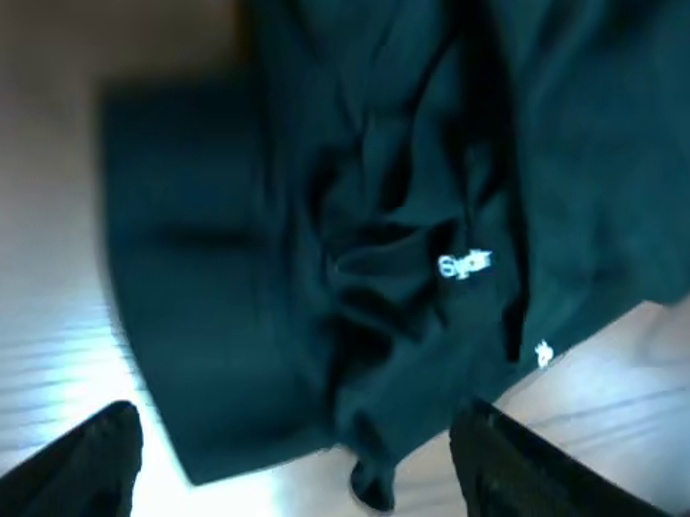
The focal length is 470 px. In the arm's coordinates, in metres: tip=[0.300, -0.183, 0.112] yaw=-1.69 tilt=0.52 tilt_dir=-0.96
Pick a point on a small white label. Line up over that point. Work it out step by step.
Small white label: at (465, 266)
Spot straight below the gripper: (193, 308)
Error right in the picture ≈ 0.117 m
Error up in the picture ≈ 0.017 m
Picture right, in the arm's axes = (cos(yaw), sin(yaw)) = (cos(-1.69), sin(-1.69)) = (-0.119, -0.993)
Picture up, in the arm's axes = (-sin(yaw), cos(yaw)) = (0.993, -0.119)
Move = error right · picture right + error up · picture up = 0.117 · (-0.119, -0.993) + 0.017 · (0.993, -0.119) = (0.003, -0.118) m
Goal = tip + move = (0.300, -0.183) + (0.003, -0.118) = (0.303, -0.301) m
Distance to move = √(0.003² + (-0.118)²) = 0.118 m
Lined up to begin with (within 0.02 m)? 0.118 ≥ 0.02, so no
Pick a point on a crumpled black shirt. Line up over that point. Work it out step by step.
Crumpled black shirt: at (411, 216)
Spot straight below the gripper: (193, 308)
Error right in the picture ≈ 0.089 m
Error up in the picture ≈ 0.040 m
Picture right, in the arm's axes = (cos(yaw), sin(yaw)) = (cos(-1.69), sin(-1.69)) = (-0.119, -0.993)
Picture up, in the arm's axes = (-sin(yaw), cos(yaw)) = (0.993, -0.119)
Move = error right · picture right + error up · picture up = 0.089 · (-0.119, -0.993) + 0.040 · (0.993, -0.119) = (0.029, -0.093) m
Goal = tip + move = (0.300, -0.183) + (0.029, -0.093) = (0.329, -0.276) m
Distance to move = √(0.029² + (-0.093)²) = 0.097 m
Lined up to begin with (within 0.02 m)? 0.097 ≥ 0.02, so no
